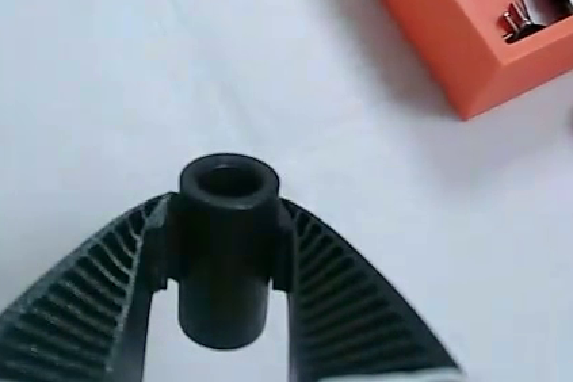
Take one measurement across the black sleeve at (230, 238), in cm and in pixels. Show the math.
Actual span ≈ 4.5 cm
Edge pixels: (230, 153), (230, 350)
Apparent span = 350 − 153 = 197 px
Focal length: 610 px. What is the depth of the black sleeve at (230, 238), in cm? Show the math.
Distance from the camera = focal length × actual span / apparent span = 610 × 4.5 / 197 = 13.9 cm
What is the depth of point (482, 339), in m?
0.206
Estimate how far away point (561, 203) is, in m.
0.219
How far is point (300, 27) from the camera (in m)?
0.255
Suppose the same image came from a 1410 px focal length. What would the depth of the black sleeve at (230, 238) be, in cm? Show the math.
Distance from the camera = focal length × actual span / apparent span = 1410 × 4.5 / 197 = 32.2 cm
